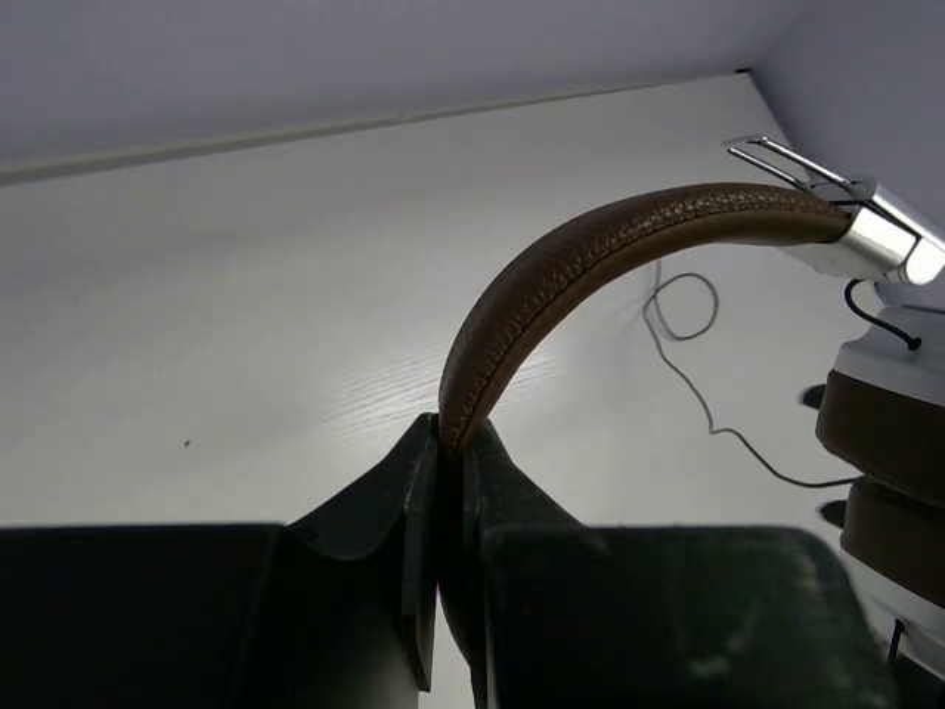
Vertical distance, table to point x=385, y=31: 111 mm.
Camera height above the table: 536 mm.
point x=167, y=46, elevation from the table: 114 mm.
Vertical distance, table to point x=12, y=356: 0 mm.
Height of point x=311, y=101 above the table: 29 mm.
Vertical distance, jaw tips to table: 392 mm.
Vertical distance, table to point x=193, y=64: 92 mm.
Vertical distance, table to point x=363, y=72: 63 mm.
